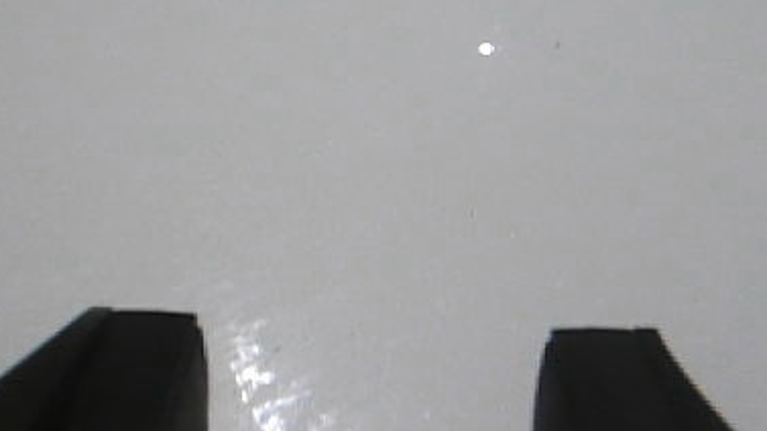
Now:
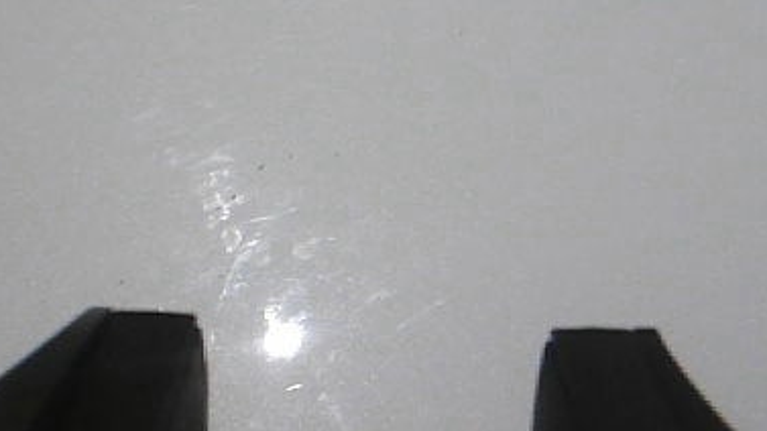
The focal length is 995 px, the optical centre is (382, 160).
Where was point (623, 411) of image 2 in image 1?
on the gripper
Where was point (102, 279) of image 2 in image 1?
out of view
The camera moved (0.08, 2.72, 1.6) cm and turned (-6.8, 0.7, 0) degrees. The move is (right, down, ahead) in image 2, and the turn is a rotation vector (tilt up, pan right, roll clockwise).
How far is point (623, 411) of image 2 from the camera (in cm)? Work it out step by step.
In image 1: it moves with the camera, so can't triangulate
Estimated depth ≈ 9.7 cm
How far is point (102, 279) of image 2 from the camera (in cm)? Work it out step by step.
In image 1: out of view, so can't triangulate
Estimated depth ≈ 35.9 cm
